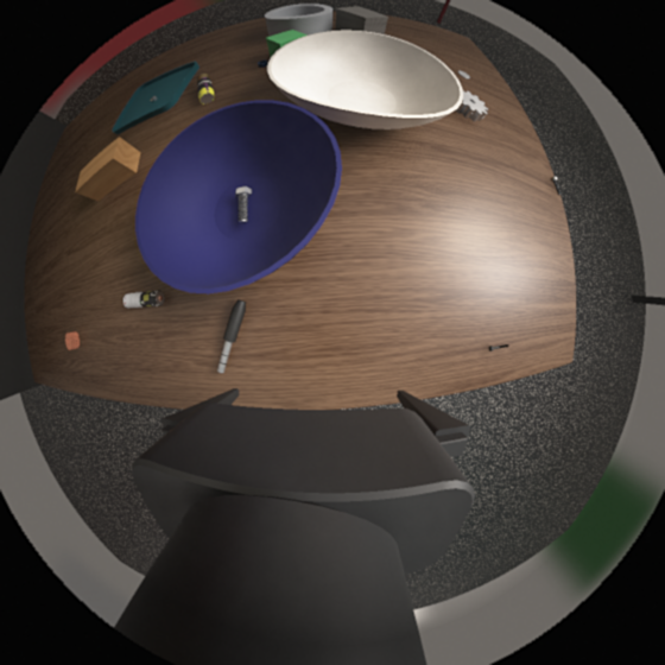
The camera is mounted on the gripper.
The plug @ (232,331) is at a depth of 16.8 centimetres.
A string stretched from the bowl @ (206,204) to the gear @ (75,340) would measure 26.7 centimetres.
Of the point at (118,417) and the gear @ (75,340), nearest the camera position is the gear @ (75,340).
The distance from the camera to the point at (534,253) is 17.5 centimetres.
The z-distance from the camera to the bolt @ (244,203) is 15.3 centimetres.
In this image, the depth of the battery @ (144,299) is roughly 15.9 centimetres.
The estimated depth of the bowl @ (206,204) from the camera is 15.8 centimetres.
